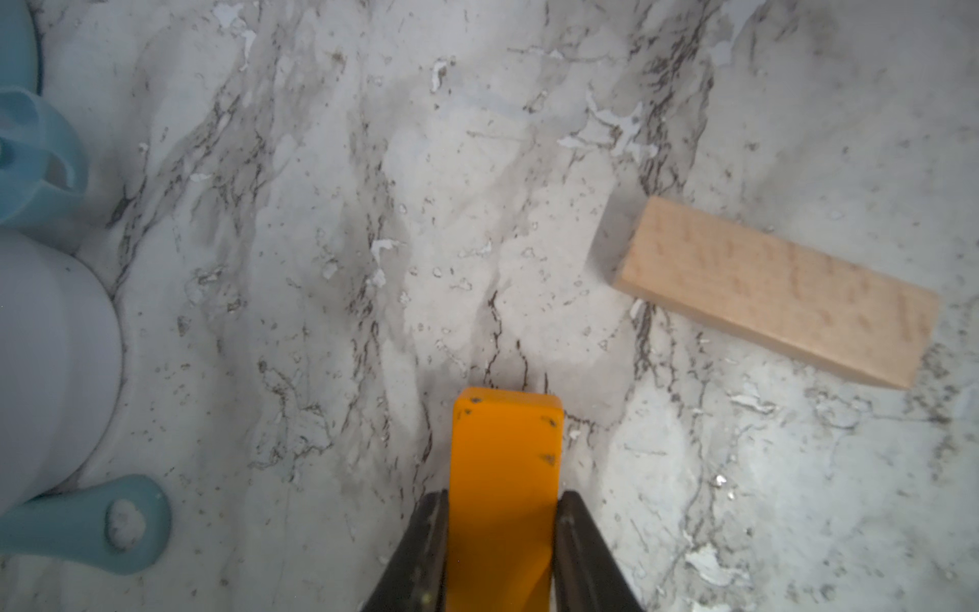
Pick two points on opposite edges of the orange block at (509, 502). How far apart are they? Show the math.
True size: about 2.4 cm
Opposite edges: (449, 499), (556, 505)
Size in the image = sqrt((556 - 449)^2 + (505 - 499)^2) = 107 px
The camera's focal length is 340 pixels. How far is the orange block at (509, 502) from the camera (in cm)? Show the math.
Distance from the camera = focal length * true size / size in the image = 340 * 2.4 / 107 = 7.6 cm
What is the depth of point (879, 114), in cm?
10.8
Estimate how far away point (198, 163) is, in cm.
13.4
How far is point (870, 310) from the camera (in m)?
0.093
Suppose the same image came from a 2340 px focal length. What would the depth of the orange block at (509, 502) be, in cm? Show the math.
Distance from the camera = focal length * true size / size in the image = 2340 * 2.4 / 107 = 52.5 cm
